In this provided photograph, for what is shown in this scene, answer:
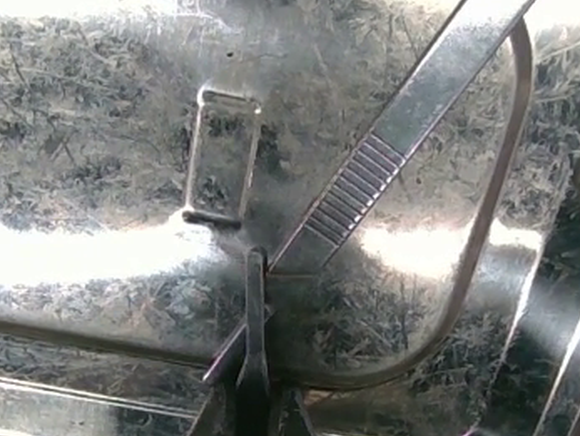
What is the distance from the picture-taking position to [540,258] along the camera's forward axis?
0.137 meters

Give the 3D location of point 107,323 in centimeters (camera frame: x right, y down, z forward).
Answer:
(-3.9, 2.3, 13.9)

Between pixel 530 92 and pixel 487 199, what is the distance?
2.2 centimetres

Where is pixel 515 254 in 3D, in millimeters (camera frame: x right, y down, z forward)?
(48, 8, 137)

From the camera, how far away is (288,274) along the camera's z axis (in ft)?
0.450

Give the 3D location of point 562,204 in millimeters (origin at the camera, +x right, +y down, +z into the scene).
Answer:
(56, -3, 134)

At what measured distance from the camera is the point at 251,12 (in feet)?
0.407

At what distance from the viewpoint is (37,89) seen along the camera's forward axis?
0.127 meters

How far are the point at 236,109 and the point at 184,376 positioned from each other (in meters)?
0.059

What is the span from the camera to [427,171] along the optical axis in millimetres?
131

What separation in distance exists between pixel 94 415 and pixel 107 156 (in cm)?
5.9

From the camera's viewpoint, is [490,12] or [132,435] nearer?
[490,12]

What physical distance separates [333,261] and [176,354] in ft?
0.132

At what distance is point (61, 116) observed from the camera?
0.420ft

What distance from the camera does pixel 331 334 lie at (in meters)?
0.141

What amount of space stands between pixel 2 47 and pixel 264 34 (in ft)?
0.160

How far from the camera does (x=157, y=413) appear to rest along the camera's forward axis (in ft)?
0.472

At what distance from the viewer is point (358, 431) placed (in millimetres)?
148
